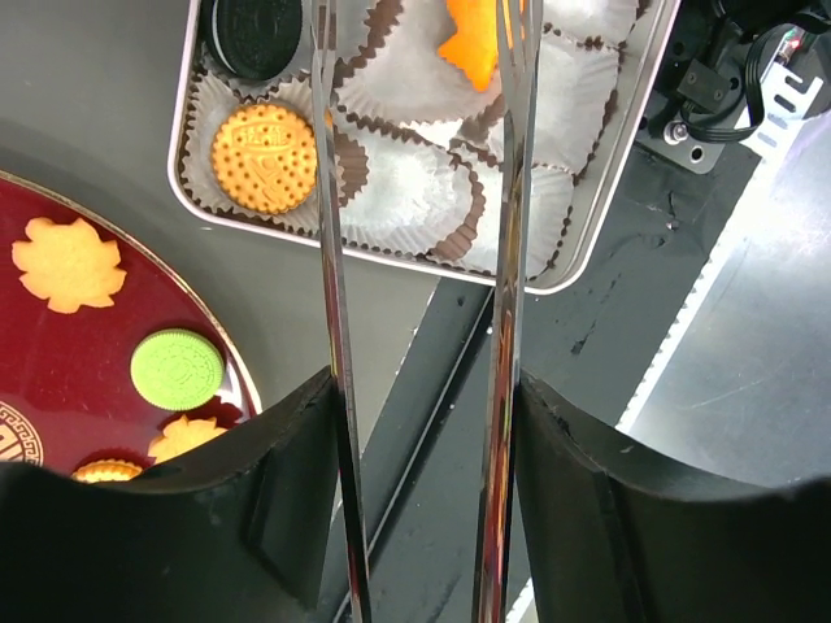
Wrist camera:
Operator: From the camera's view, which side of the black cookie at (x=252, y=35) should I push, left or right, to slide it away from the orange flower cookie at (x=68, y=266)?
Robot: Left
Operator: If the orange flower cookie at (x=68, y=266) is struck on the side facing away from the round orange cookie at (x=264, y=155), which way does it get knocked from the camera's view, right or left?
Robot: Right
